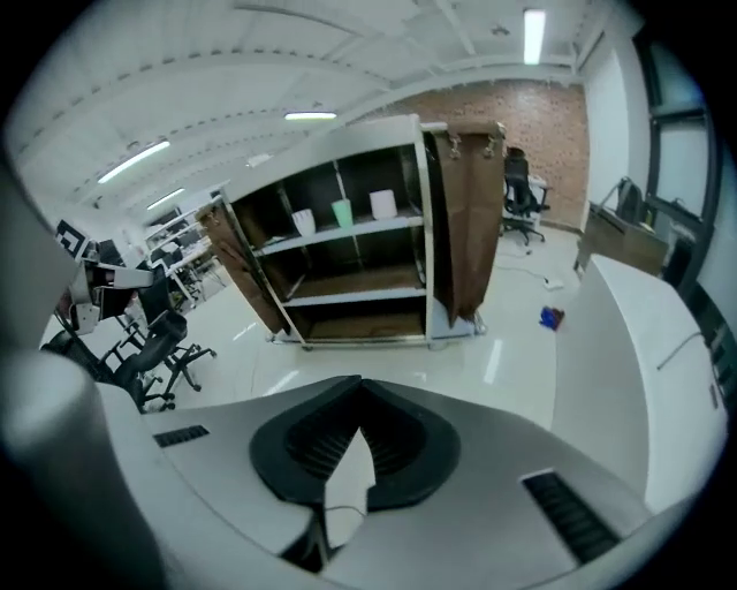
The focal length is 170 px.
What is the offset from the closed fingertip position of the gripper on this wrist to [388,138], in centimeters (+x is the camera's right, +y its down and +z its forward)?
(7.6, -49.7, 29.1)

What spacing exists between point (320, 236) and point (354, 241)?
436 mm

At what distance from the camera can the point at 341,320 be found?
1.081m

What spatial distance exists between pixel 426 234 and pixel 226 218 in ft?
2.678

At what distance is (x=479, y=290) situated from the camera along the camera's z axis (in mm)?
695

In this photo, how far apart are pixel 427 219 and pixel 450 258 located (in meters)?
0.193

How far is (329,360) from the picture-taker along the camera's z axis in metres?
1.022

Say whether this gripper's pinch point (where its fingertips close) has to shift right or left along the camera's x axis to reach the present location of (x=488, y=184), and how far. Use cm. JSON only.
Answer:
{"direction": "right", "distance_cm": 41.4}

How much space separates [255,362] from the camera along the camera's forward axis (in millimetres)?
1141

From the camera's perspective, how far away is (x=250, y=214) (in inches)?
26.26

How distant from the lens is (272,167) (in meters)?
0.464

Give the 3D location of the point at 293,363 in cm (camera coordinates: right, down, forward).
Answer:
(-47.3, 45.8, 106.5)

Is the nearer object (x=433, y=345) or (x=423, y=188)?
(x=423, y=188)

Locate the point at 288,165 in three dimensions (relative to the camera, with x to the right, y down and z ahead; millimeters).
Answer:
(-244, -415, 460)

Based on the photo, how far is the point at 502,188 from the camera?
0.442m

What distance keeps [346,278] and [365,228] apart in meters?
0.367

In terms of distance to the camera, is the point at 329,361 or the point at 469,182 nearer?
the point at 469,182

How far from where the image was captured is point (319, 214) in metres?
0.982

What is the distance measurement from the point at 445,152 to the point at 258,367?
1.553m

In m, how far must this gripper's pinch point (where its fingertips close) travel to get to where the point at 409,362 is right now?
0.870

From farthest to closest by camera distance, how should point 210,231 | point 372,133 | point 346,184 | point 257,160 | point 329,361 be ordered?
1. point 329,361
2. point 346,184
3. point 210,231
4. point 257,160
5. point 372,133

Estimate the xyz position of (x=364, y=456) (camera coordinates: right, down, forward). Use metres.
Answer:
(0.000, 0.689, 0.581)

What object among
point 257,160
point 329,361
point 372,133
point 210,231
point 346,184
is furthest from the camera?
point 329,361

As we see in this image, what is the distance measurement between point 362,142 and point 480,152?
1.203 feet

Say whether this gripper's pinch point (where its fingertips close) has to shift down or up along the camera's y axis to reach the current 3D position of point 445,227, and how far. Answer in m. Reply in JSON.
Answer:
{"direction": "up", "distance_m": 0.295}

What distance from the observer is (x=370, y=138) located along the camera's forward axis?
15.85 inches

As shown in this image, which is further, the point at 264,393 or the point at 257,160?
the point at 264,393
